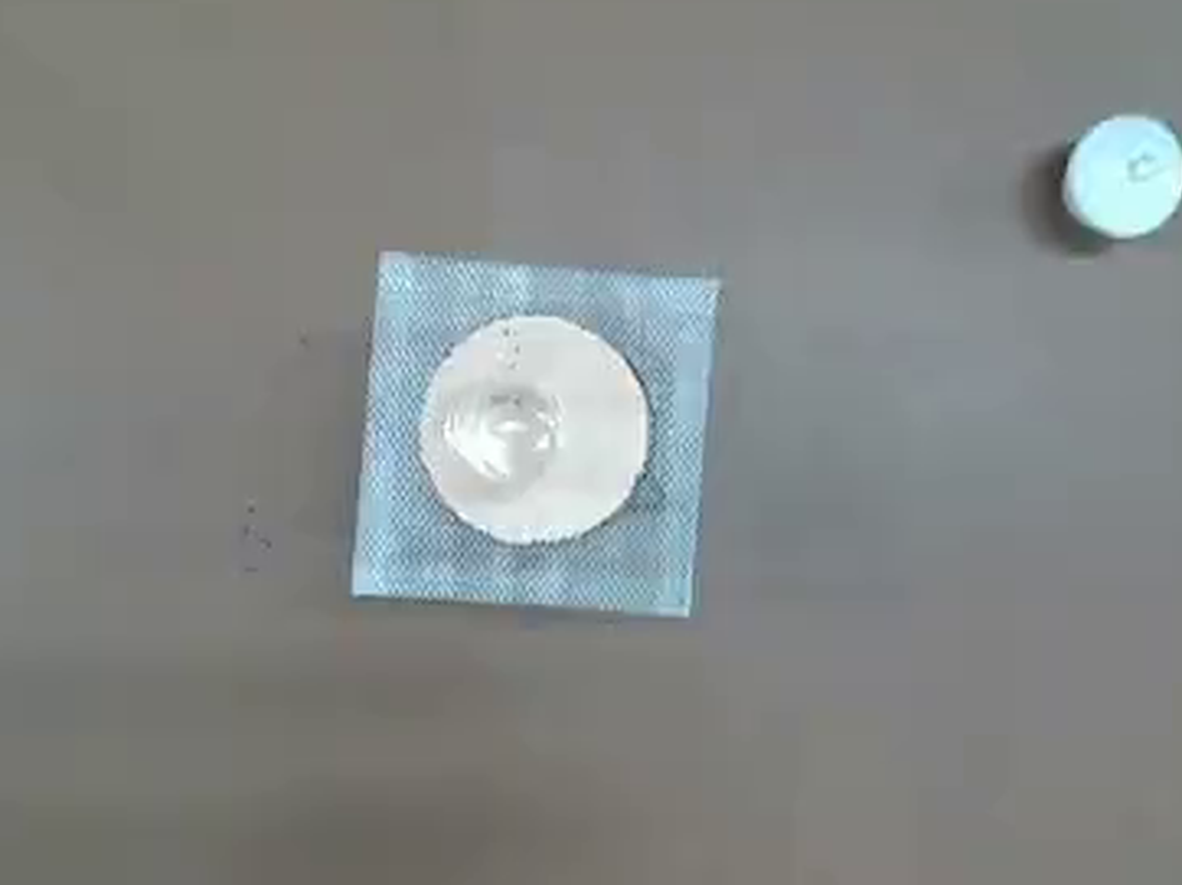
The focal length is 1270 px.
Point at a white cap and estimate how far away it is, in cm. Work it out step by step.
Location: (1124, 184)
Edge pixels: (1124, 115), (1124, 236)
Size in the image = 236 - 115 = 121 px
Real size ≈ 5.1 cm
Depth = focal length × real size / size in the image = 1270 × 5.1 / 121 = 53.5 cm
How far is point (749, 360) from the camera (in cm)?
58.9
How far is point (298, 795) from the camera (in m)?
0.605
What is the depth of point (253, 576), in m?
0.597
